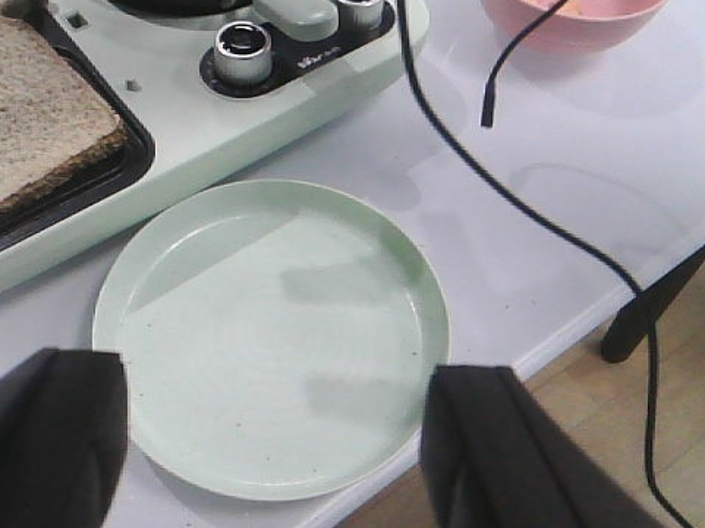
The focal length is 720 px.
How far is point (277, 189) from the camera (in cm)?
42.2
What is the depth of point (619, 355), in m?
1.29
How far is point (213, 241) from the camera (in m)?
0.42
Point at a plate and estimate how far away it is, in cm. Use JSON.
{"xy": [271, 313], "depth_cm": 39.3}
